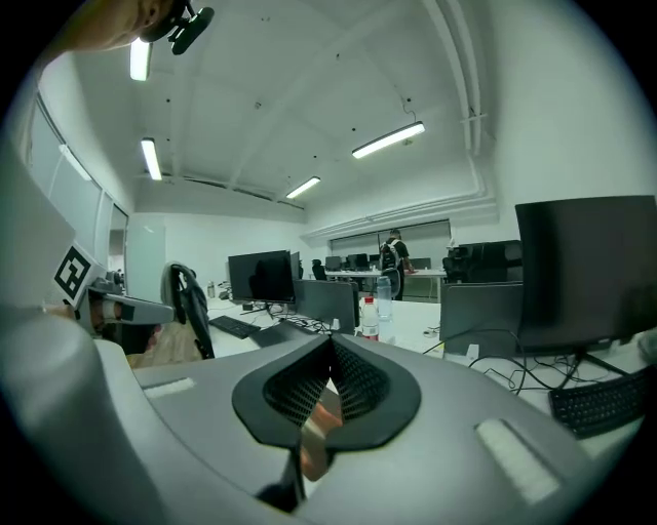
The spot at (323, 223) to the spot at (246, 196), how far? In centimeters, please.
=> 255.5 cm
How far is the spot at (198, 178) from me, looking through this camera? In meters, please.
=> 2.960 m
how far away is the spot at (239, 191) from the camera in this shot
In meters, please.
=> 3.961 m
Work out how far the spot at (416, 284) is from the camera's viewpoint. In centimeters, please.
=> 325.0 cm
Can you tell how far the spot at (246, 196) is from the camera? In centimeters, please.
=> 411.8 cm
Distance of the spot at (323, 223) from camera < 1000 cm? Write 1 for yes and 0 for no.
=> 1
